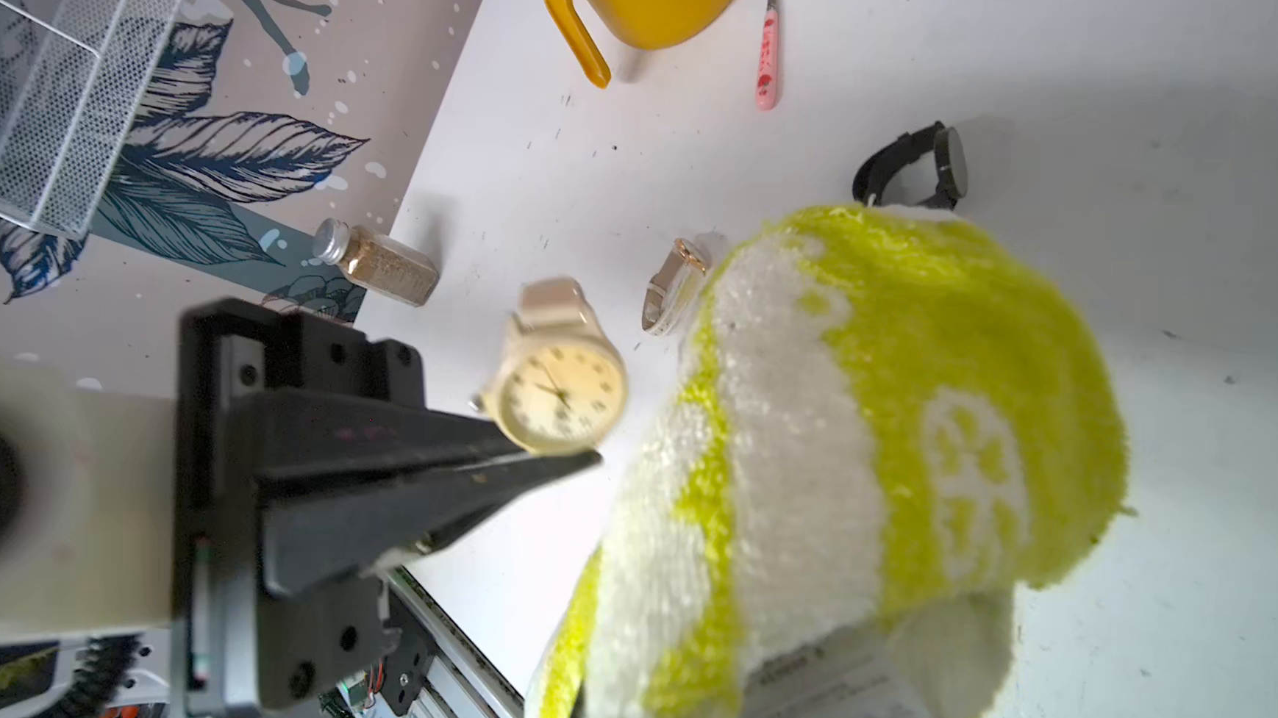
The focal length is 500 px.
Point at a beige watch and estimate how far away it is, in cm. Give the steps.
Position in the image: (554, 395)
Opposite edges: (527, 450), (591, 308)
Apparent size = √((591 − 527)² + (450 − 308)²) = 156 px
True size ≈ 3.7 cm
Depth = focal length × true size / apparent size = 500 × 3.7 / 156 = 11.9 cm
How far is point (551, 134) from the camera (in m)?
0.529
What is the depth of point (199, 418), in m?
0.128
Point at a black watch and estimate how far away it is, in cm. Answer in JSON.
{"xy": [937, 140], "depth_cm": 29.4}
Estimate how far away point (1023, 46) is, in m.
0.314
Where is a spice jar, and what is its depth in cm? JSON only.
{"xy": [383, 266], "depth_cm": 52.8}
